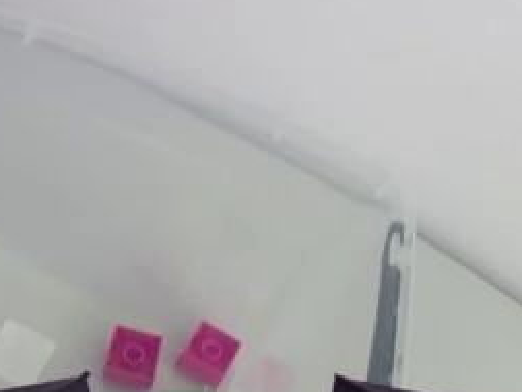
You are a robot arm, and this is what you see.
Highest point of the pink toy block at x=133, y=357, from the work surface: 2.6 cm
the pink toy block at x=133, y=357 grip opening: 3.3 cm
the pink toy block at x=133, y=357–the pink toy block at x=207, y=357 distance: 4.9 cm
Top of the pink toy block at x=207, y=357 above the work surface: 2.5 cm
